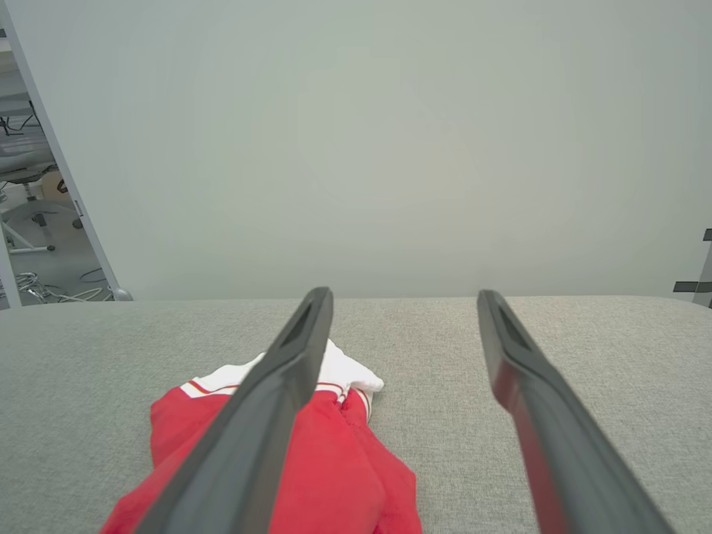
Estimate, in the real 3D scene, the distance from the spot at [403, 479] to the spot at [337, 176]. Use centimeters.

50.0

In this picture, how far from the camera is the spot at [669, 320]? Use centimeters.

36.3

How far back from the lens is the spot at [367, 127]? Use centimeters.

57.3

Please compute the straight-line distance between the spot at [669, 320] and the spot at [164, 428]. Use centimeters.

49.5

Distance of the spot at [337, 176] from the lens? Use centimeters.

62.3

